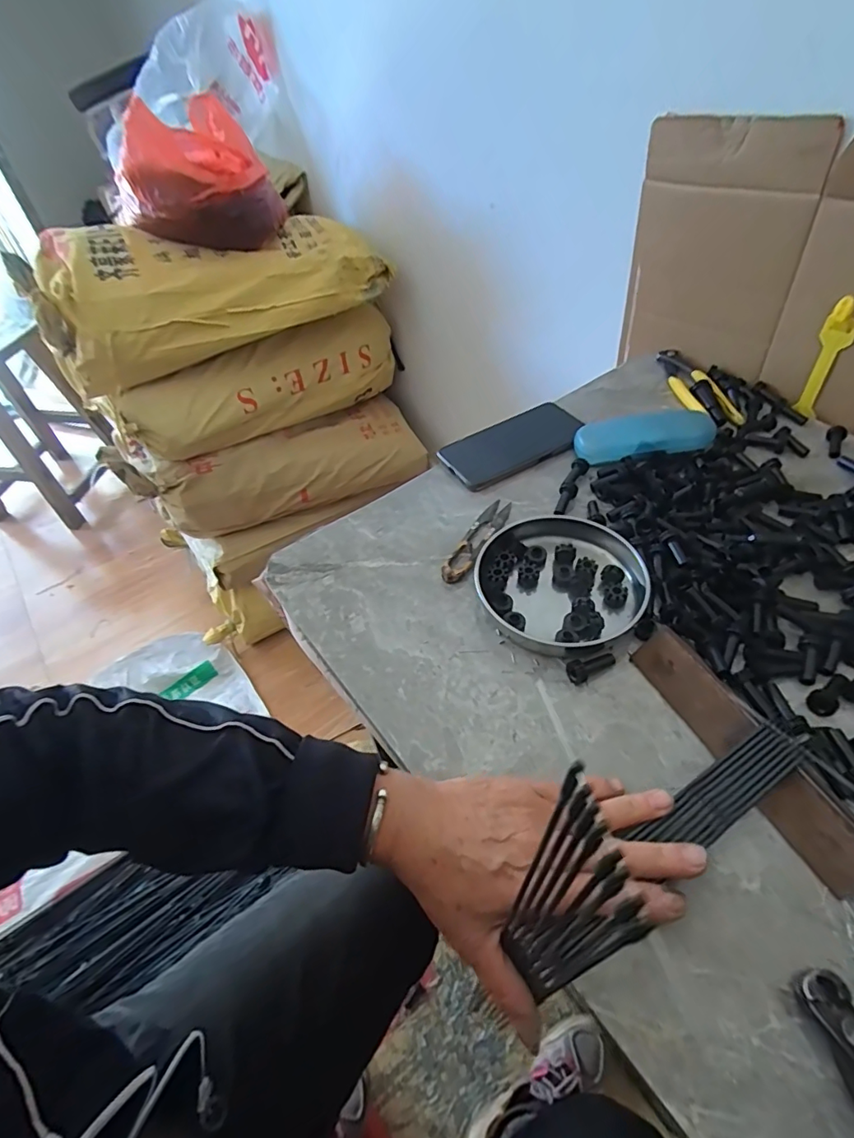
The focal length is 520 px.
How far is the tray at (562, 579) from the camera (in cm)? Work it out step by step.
Edges: (474, 586), (650, 586)
True size parallel to the image plane ≈ 15.3 cm
Size in the image = 650 - 474 = 176 px
Depth = focal length × true size / size in the image = 520 × 15.3 / 176 = 45.2 cm
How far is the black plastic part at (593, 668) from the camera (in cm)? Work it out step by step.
Edges: (567, 676), (613, 653)
True size parallel to the image plane ≈ 4.0 cm
Size in the image = √((613 - 567)² + (676 - 653)²) = 51 px
Depth = focal length × true size / size in the image = 520 × 4.0 / 51 = 40.8 cm
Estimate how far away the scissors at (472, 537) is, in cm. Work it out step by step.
Edges: (507, 502), (447, 584)
True size parallel to the image plane ≈ 9.7 cm
Size in the image = √((507 - 447)² + (584 - 502)²) = 102 px
Depth = focal length × true size / size in the image = 520 × 9.7 / 102 = 49.5 cm
